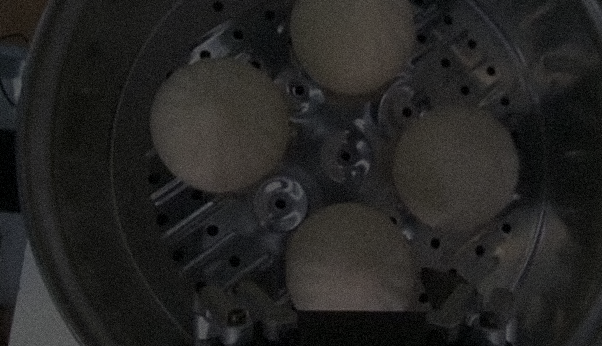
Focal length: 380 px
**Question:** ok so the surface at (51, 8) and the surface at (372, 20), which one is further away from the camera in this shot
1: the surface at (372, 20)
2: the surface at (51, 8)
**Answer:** 1

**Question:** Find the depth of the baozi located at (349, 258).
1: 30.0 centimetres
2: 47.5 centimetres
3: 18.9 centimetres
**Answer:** 3

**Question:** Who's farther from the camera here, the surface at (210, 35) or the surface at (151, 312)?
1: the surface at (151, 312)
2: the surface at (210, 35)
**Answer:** 2

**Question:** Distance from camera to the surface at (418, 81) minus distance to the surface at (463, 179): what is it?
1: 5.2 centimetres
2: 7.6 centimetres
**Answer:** 1

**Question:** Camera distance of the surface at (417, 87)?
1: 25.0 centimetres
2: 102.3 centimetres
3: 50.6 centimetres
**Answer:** 1

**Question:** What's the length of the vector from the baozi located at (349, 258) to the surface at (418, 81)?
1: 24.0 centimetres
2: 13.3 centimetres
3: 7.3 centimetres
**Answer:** 2

